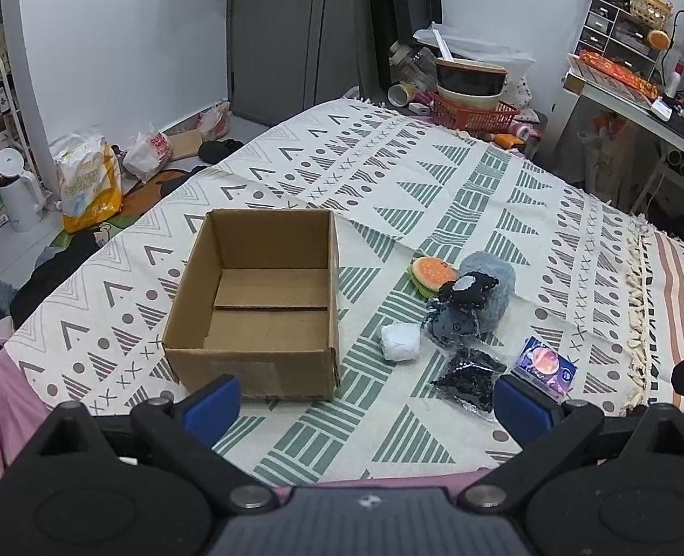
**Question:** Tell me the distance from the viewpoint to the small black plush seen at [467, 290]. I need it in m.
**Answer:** 0.389 metres

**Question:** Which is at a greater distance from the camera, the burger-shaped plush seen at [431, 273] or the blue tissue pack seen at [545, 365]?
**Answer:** the burger-shaped plush

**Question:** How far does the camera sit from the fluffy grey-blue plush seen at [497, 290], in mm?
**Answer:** 403 millimetres

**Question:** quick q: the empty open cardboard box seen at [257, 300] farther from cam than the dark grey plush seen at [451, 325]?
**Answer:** yes

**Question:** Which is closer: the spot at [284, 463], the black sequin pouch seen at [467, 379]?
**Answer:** the spot at [284, 463]

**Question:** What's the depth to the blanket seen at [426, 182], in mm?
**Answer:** 656 millimetres

